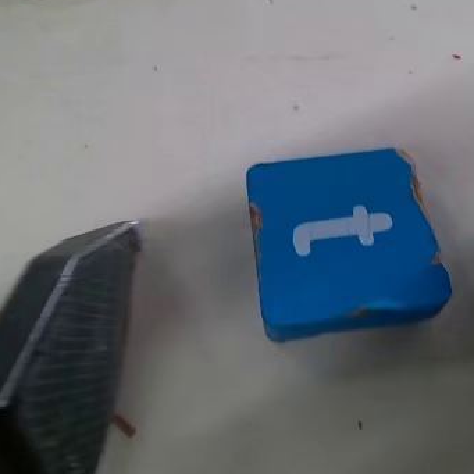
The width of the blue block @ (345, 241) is 30 mm.
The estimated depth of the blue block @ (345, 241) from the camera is 92 mm.
